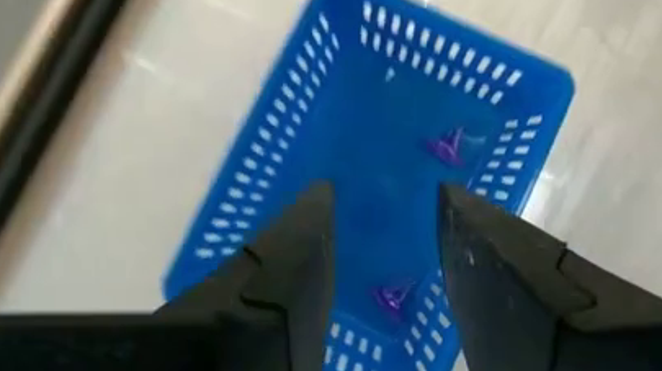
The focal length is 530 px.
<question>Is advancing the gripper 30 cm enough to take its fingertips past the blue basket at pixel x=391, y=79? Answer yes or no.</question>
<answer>yes</answer>
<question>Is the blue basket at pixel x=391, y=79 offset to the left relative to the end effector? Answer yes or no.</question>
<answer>no</answer>
